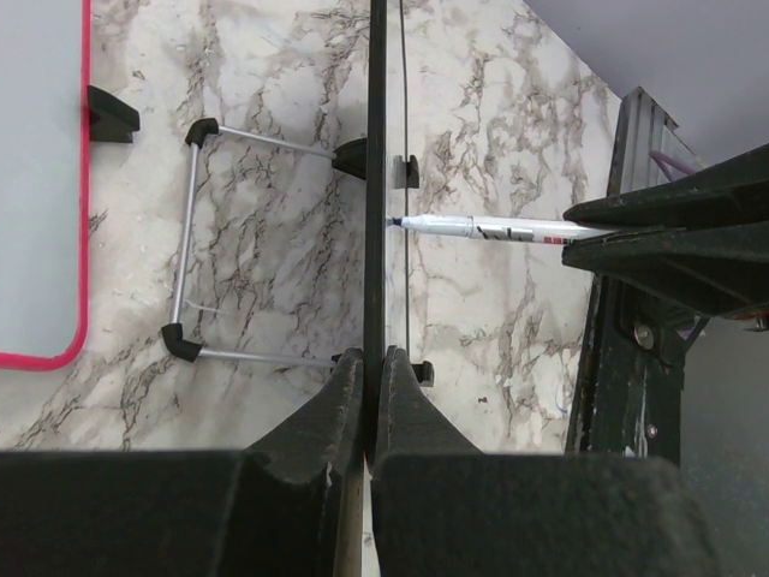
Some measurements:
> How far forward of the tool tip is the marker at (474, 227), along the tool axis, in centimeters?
7.7 cm
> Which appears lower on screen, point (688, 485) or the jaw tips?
point (688, 485)
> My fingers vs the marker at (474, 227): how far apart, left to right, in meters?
right 0.037 m
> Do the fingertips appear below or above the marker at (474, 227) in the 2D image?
below
